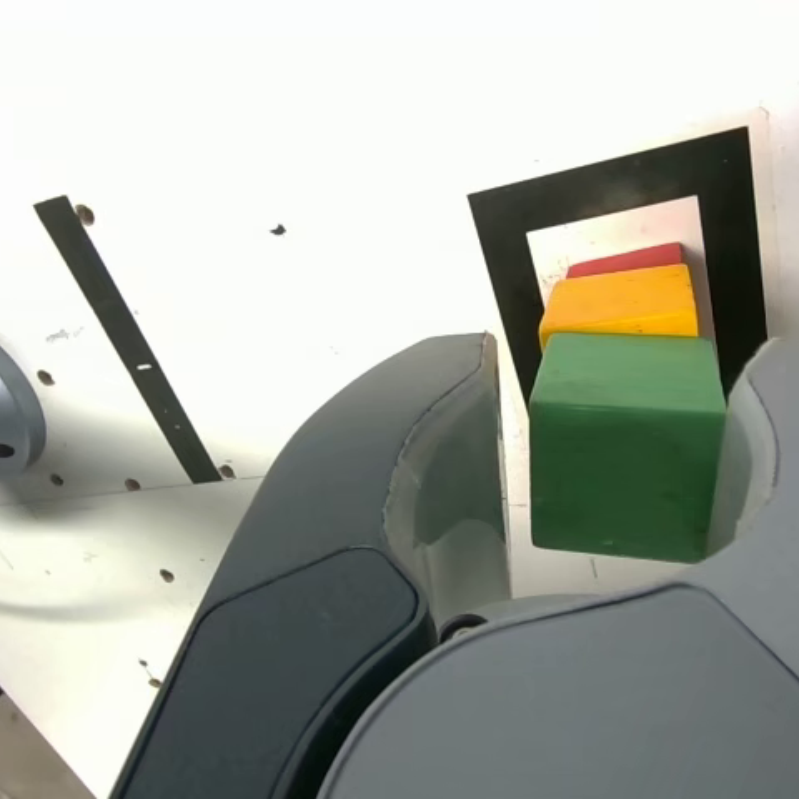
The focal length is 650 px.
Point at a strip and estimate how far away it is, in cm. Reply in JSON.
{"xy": [57, 215], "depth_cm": 28.0}
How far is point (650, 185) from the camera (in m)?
0.224
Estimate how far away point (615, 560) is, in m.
0.307
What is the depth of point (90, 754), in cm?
52.6
